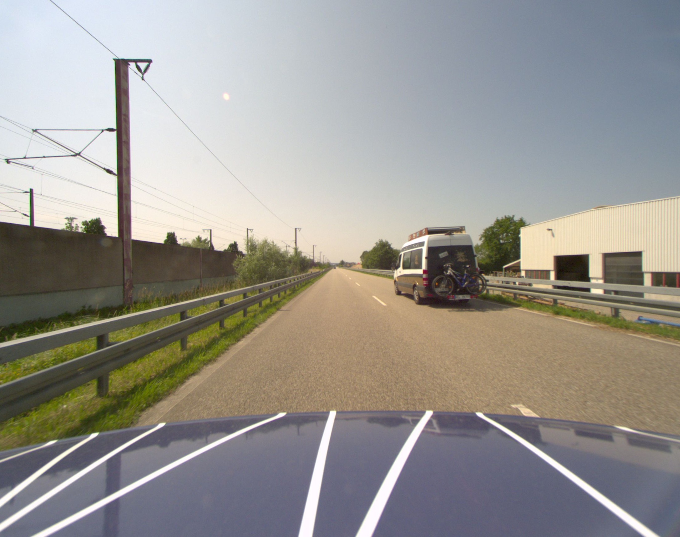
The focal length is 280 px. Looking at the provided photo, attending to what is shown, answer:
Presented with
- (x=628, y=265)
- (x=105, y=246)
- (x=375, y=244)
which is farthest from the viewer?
(x=375, y=244)

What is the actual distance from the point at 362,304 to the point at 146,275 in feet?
37.3

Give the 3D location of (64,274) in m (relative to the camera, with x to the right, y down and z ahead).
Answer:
(-10.07, 0.24, 10.18)

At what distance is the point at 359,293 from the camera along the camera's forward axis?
16774mm

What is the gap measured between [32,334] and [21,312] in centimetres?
95

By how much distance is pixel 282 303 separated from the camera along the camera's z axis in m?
12.4

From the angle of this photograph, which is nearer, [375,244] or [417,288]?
[417,288]

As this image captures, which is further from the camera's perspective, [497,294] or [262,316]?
[262,316]

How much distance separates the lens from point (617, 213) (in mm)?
27987

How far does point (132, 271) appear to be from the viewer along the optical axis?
1362 centimetres

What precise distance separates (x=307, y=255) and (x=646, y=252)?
44307mm

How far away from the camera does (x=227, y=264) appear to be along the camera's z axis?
25767 millimetres

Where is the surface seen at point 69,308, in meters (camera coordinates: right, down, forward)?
(-10.02, 1.48, 10.31)

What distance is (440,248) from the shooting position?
28.0ft

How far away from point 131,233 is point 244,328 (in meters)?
10.1

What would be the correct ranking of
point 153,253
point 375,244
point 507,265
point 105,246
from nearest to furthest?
point 507,265 < point 105,246 < point 153,253 < point 375,244

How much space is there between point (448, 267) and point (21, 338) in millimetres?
11975

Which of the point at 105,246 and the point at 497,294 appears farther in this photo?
the point at 105,246

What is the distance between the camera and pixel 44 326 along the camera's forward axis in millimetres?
9288

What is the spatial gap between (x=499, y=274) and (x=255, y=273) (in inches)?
711

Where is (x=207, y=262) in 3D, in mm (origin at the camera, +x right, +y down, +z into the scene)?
(-10217, -467, 21734)

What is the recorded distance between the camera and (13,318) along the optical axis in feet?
27.9

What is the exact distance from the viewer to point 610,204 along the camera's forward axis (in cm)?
2887
